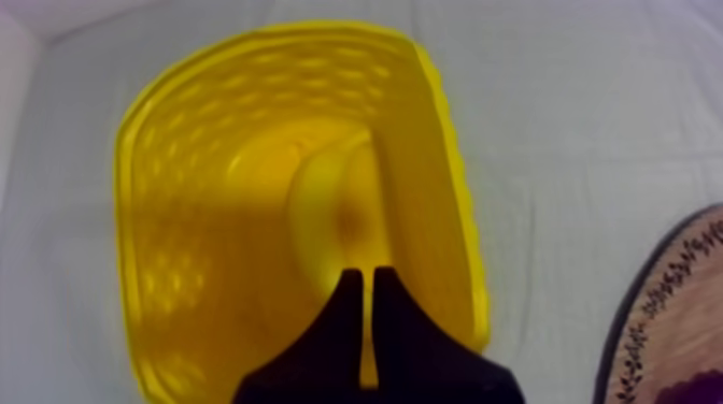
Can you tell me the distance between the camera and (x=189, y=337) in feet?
0.77

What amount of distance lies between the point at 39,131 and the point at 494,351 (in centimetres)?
50.4

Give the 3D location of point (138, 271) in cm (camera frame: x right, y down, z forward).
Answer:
(-12.9, 3.9, 21.5)

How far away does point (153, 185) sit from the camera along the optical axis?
24.1 centimetres

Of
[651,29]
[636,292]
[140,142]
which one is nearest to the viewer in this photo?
[140,142]

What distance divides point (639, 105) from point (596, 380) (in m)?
0.24

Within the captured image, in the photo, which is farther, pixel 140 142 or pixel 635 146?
pixel 635 146

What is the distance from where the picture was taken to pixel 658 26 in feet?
1.06

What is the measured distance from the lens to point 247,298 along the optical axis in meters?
0.29

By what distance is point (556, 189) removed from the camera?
304 mm

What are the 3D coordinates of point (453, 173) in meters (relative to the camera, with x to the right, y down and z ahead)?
(0.044, -0.015, 0.196)

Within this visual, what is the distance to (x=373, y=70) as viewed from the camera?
0.24 metres

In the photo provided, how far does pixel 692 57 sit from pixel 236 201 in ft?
1.54

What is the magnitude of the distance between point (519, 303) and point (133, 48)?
0.43m

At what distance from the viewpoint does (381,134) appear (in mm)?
297

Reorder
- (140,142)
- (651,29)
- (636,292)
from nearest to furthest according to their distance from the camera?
(140,142), (636,292), (651,29)

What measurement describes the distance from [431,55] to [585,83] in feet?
0.47

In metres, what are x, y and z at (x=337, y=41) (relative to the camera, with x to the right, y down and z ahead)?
(-0.013, -0.092, 0.221)

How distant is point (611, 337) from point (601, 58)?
0.25m

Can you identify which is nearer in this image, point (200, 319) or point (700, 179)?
point (200, 319)

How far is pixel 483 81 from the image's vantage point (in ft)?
1.09

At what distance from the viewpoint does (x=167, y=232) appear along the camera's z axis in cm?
24.9

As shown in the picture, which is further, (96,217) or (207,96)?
(96,217)
